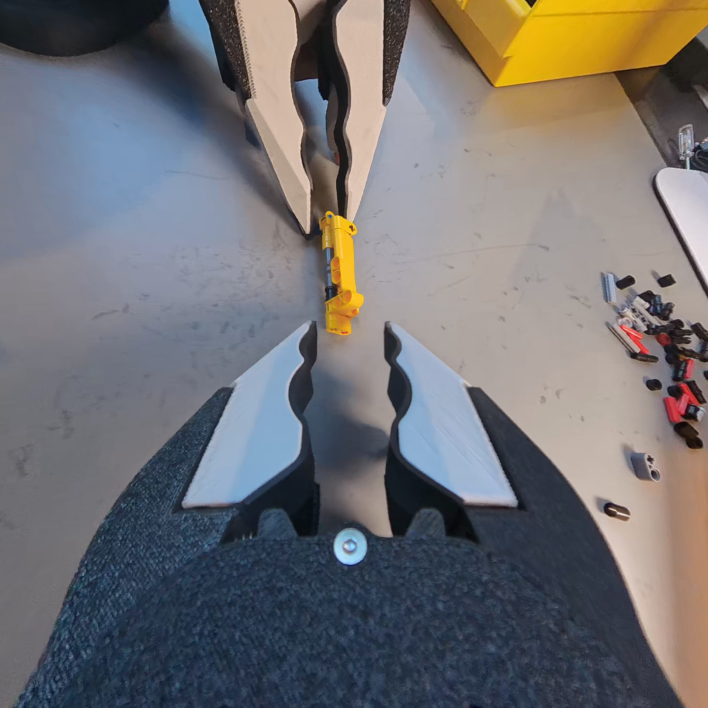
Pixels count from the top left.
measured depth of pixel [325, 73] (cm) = 17.2
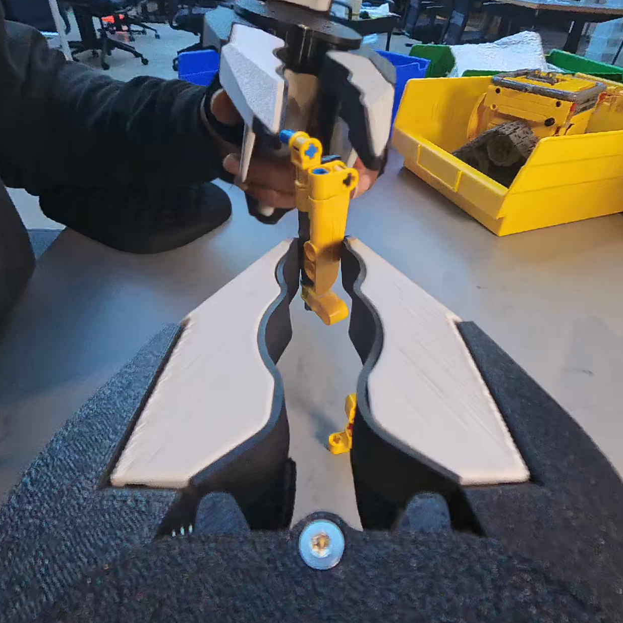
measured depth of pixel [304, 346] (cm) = 27.8
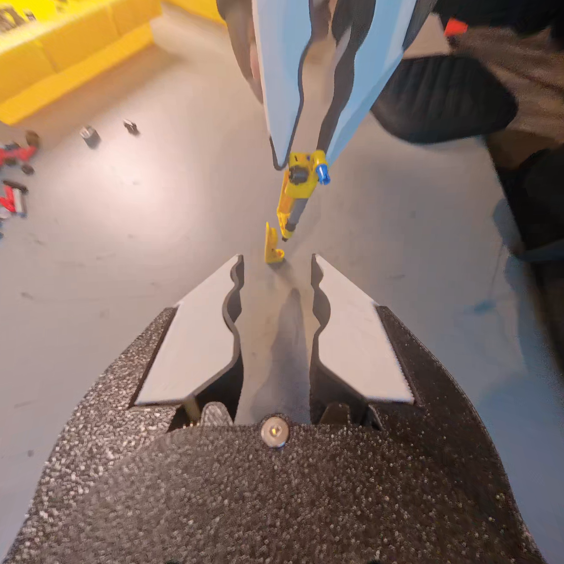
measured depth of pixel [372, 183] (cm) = 23.5
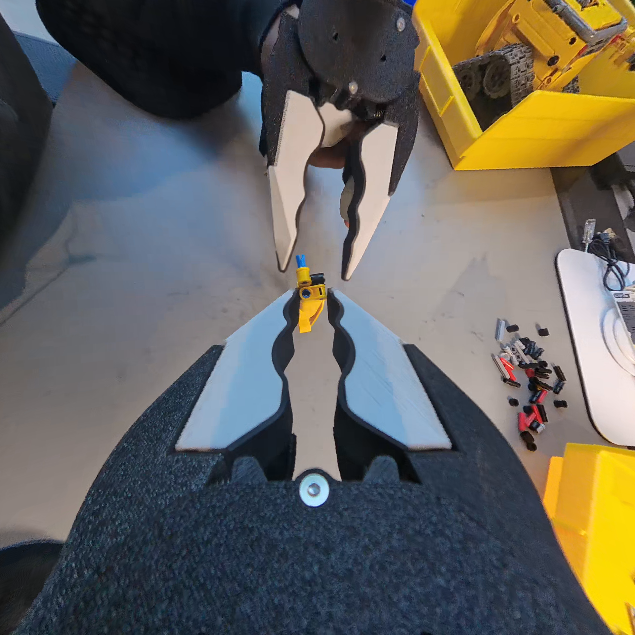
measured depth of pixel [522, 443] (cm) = 25.0
